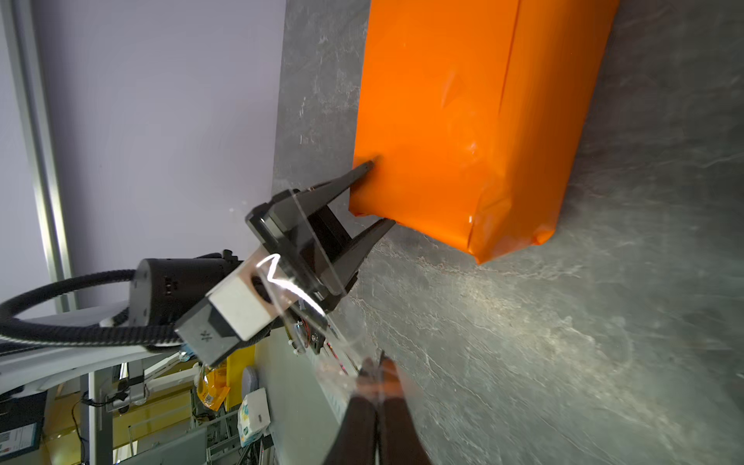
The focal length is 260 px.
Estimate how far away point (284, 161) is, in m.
0.58
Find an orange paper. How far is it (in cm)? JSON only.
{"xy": [479, 78], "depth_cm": 12.6}
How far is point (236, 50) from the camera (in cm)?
56.0
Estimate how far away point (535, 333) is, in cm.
18.3
